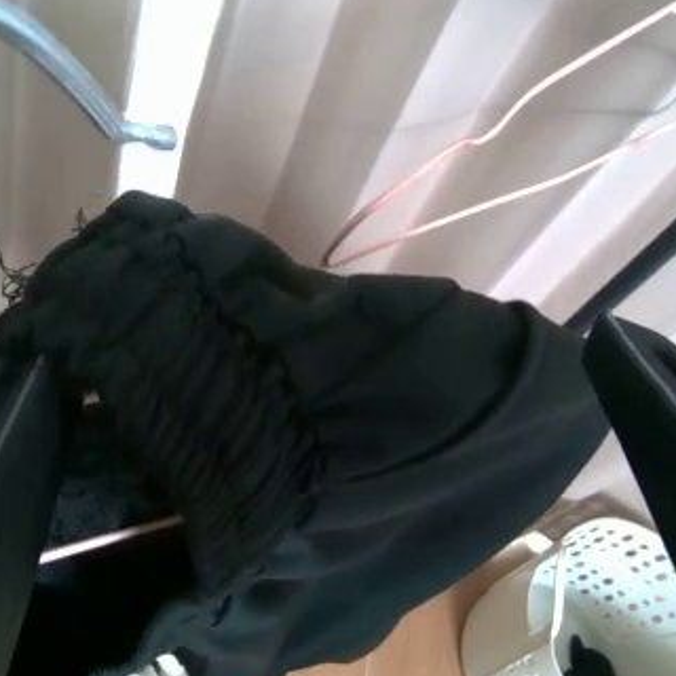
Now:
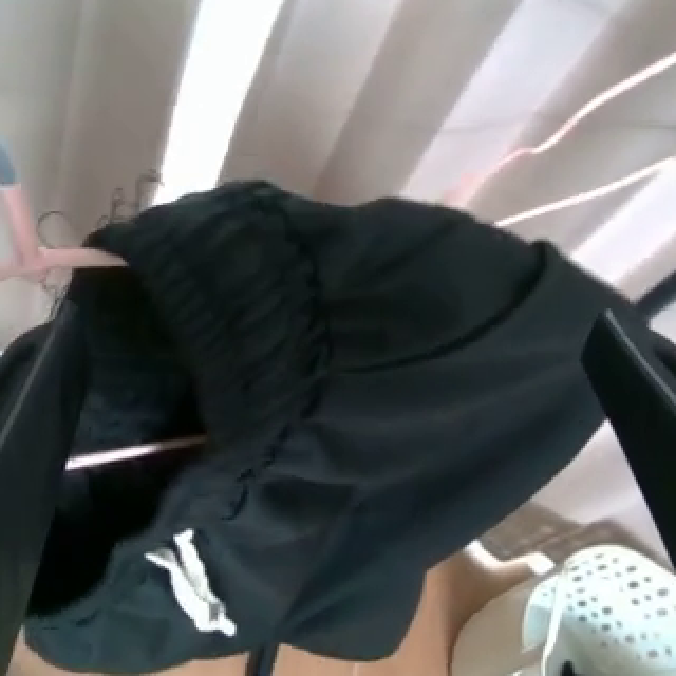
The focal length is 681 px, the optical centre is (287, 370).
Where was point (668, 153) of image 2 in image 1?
[617, 139]
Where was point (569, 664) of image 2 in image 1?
[576, 638]
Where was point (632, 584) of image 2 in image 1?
[630, 552]
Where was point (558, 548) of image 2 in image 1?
[554, 525]
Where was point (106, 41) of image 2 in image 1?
[45, 72]
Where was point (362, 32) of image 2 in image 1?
[303, 40]
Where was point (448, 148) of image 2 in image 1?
[403, 147]
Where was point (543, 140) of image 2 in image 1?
[487, 131]
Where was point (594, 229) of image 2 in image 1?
[551, 217]
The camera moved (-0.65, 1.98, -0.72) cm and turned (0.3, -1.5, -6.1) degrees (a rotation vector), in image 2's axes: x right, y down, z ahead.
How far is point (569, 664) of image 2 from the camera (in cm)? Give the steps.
Match in image 1: (576, 638)
Lens distortion: small
With the camera's turn undone = (576, 638) rotated by (-0.3, 1.5, 6.1) degrees = (567, 676)
Shift in y = 676 - 664 = 12 px
Pixels from centre = 676 - 370 = 306 px
Depth = (focal length * move down - pixels from centre * move ahead) / shift = (681 * 1.98 - 306 * (-0.72)) / 12 = (1348.38 - (-220.32)) / 12 = 1568.7 / 12 = 130.7 cm
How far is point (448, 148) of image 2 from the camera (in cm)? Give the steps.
Match in image 1: (403, 147)
Lens distortion: small
With the camera's turn undone = (403, 147) rotated by (-0.3, 1.5, 6.1) degrees = (444, 164)
Shift in y = 164 - 148 = 16 px
Pixels from centre = 164 - 370 = -206 px
Depth = (focal length * move down - pixels from centre * move ahead) / shift = (681 * 1.98 - (-206) * (-0.72)) / 16 = (1348.38 - 148.32) / 16 = 1200.06 / 16 = 75.0 cm
